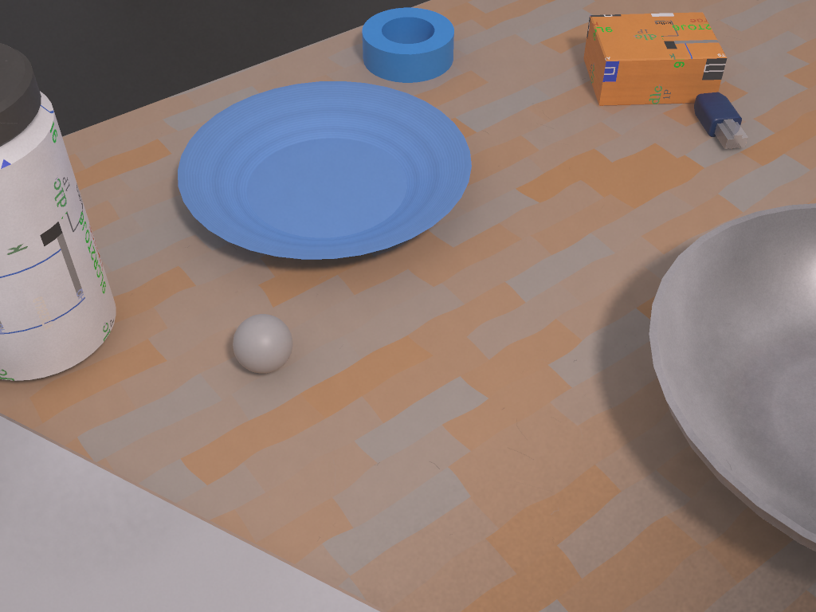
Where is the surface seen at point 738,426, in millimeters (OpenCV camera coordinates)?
(132, 48, 379)

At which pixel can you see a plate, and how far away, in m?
(324, 170), 0.500 m

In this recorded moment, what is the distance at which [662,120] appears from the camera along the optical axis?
21.17 inches

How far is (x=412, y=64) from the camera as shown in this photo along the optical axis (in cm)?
55.8

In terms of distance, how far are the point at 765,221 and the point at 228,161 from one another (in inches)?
10.44

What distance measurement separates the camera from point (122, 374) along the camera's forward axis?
0.41 meters

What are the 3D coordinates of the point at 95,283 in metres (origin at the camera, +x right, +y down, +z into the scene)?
(-0.130, -0.009, 0.396)

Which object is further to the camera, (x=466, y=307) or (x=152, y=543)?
(x=466, y=307)

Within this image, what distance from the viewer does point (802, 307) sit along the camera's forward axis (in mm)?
419

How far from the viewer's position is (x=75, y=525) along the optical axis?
341 millimetres

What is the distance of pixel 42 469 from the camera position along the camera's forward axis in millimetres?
358

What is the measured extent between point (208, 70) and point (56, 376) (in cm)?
163.9

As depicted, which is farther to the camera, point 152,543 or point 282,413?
point 282,413

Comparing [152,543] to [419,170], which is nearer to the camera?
[152,543]

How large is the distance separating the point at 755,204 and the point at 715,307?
0.343 ft

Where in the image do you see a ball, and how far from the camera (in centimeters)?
(262,343), 39.0 centimeters

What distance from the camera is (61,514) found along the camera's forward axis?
0.34m

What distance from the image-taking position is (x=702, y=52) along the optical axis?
0.53 m

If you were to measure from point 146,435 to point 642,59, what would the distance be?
335 millimetres
